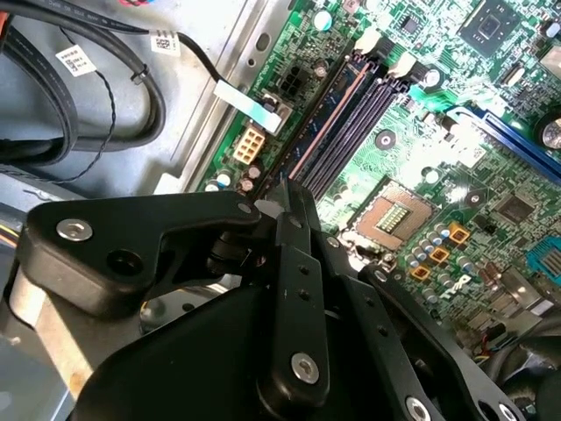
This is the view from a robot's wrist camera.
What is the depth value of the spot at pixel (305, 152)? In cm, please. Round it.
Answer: 16 centimetres
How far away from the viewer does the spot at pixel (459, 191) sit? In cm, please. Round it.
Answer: 22 centimetres
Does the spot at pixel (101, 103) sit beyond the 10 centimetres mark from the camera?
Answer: yes
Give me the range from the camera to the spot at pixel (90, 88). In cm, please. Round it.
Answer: 19 centimetres
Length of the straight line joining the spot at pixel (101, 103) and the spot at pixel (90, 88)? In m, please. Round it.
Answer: 0.01 metres
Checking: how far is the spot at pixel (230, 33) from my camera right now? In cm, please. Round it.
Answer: 18 centimetres
